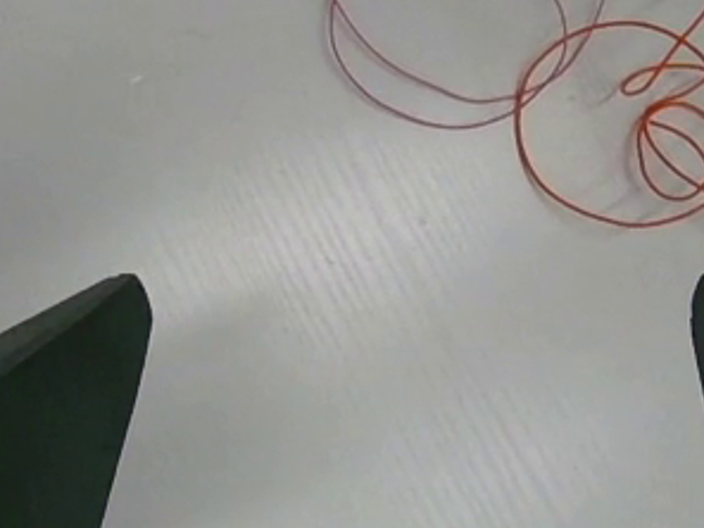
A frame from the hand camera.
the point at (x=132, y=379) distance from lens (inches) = 5.9
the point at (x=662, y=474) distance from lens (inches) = 15.6
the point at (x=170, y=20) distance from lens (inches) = 13.7
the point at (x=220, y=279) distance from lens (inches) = 13.8
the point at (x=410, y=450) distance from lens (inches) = 14.4
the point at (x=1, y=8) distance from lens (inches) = 13.1
